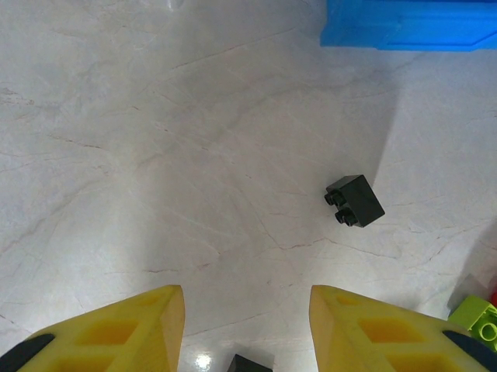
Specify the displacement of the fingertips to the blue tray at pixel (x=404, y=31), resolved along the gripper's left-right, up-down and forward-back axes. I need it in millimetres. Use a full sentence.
Travel 105 mm to the right, 77 mm up and 155 mm forward.
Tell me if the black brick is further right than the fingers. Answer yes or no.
yes
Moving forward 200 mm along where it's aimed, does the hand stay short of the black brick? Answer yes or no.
no
